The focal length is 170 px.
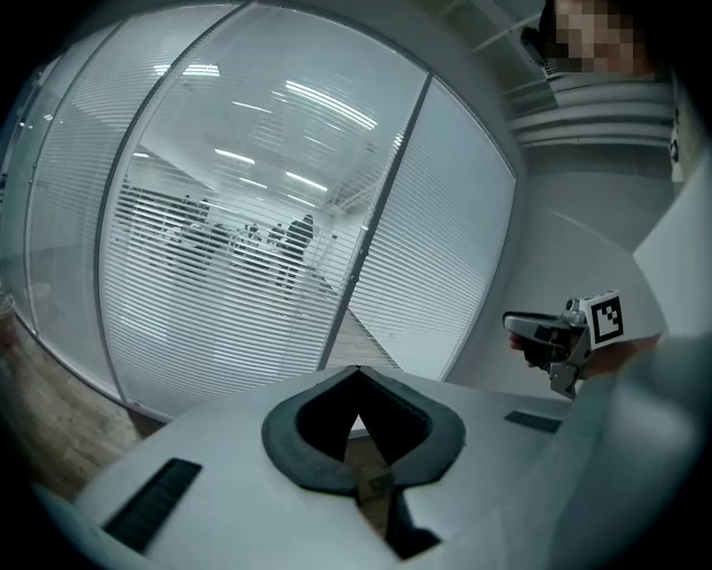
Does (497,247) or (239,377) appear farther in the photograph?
(497,247)

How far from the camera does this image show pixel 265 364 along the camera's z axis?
0.585 meters

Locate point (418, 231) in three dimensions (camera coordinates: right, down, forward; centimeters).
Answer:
(24.9, -22.1, 63.7)

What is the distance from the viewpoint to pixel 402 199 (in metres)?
0.567

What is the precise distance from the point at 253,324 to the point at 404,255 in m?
0.620

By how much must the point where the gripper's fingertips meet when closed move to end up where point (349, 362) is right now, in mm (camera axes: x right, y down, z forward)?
(-40, 293, 608)

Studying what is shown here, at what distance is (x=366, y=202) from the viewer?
531mm

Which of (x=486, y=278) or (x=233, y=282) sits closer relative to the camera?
(x=233, y=282)

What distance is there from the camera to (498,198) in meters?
0.768

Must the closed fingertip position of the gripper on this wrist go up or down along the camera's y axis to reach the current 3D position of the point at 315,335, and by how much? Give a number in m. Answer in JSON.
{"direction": "down", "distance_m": 0.139}

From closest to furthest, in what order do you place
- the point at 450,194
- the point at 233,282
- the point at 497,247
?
the point at 233,282 → the point at 450,194 → the point at 497,247

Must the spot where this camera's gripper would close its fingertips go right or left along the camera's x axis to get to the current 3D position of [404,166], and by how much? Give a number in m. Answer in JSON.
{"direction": "right", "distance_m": 0.166}

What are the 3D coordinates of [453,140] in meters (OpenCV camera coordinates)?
(0.436, -0.656, 0.557)

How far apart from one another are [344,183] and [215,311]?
0.603 m

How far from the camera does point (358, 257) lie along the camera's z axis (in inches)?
22.92

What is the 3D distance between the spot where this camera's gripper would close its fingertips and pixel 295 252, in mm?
474

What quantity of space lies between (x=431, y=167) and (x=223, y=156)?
732 millimetres

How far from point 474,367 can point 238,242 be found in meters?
1.823

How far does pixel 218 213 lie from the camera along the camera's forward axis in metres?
0.390

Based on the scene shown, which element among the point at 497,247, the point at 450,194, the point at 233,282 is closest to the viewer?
the point at 233,282

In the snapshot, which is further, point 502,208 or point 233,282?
point 502,208

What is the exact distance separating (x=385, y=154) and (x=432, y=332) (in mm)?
864

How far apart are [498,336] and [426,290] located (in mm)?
1072

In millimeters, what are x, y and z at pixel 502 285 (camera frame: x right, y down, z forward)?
(1072, -1, 1015)

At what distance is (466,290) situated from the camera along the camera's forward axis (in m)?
0.864

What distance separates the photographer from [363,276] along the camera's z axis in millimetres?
608

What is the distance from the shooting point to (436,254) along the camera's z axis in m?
0.707
